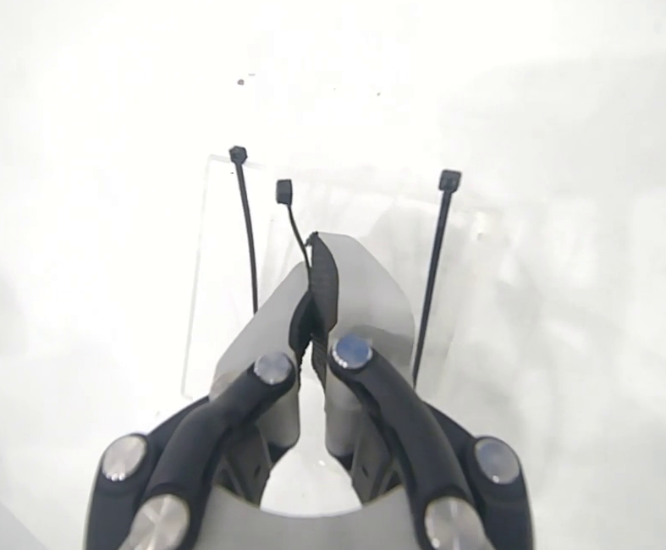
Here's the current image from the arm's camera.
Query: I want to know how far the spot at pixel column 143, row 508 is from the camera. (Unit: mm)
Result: 57 mm
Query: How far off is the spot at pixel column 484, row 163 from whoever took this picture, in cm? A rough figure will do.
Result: 13 cm
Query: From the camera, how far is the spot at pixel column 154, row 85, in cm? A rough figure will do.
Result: 17 cm
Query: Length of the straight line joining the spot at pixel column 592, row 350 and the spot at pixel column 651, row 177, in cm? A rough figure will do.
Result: 6 cm
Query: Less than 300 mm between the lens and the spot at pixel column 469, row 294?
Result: yes
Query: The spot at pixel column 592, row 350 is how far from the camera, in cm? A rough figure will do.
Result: 13 cm
